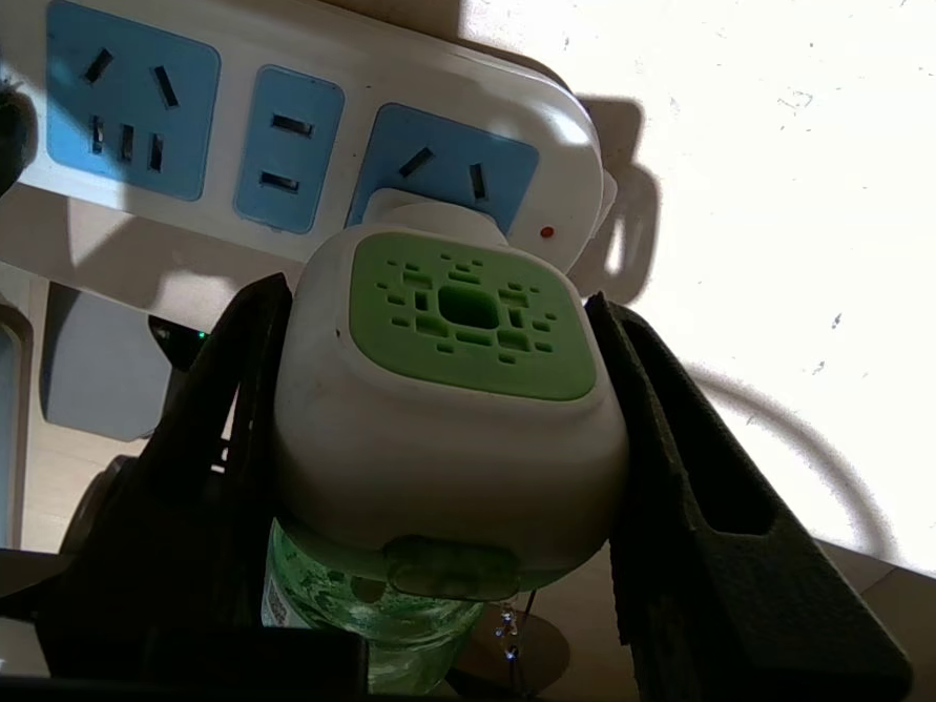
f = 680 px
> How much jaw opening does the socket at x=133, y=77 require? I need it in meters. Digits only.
0.036
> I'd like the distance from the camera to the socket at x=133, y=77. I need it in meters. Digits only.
0.139
